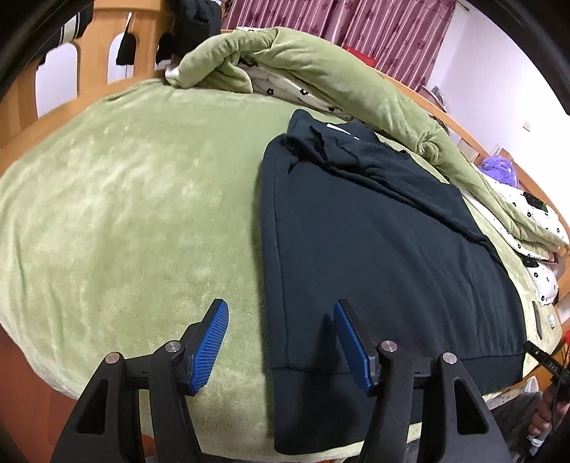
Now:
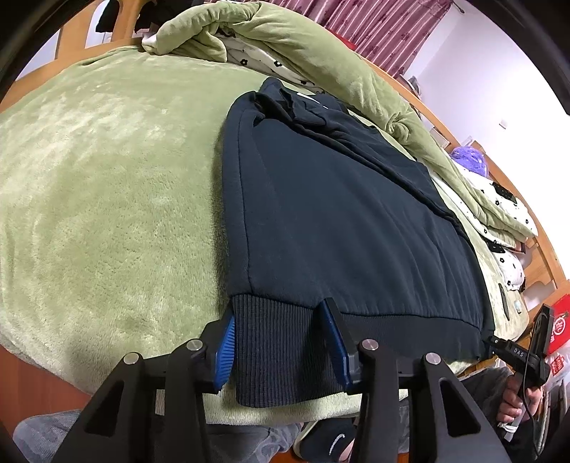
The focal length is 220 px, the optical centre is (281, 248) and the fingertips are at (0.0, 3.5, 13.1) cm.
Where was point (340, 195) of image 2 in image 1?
[376, 247]
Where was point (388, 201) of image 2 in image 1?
[423, 242]
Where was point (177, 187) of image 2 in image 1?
[219, 257]
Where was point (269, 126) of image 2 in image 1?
[303, 171]
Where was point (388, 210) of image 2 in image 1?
[423, 252]
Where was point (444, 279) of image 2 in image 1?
[475, 317]
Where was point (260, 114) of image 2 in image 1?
[294, 158]
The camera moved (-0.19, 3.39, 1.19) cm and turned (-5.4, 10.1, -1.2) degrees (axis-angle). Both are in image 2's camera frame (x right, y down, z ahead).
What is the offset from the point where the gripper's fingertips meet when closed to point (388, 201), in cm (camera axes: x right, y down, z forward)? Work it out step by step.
In image 1: (423, 242)
Lens distortion: too large to triangulate
Estimated depth ≈ 27.7 cm
Right of the camera ≈ 15.0 cm
Down from the camera ≈ -6.5 cm
Offset = (right, down, depth) - fingertips = (15.0, -6.5, 27.7) - (0.0, 3.5, 13.1) = (15.0, -10.0, 14.6) cm
Between the fingers? no
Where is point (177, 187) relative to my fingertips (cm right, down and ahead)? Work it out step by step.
In image 1: (219, 257)
Lens distortion: too large to triangulate
Estimated depth ≈ 14.1 cm
Right of the camera ≈ -7.4 cm
Down from the camera ≈ -4.3 cm
Offset = (right, down, depth) - fingertips = (-7.4, -4.3, 14.1) - (0.0, 3.5, 13.1) = (-7.4, -7.8, 1.0) cm
Between the fingers? no
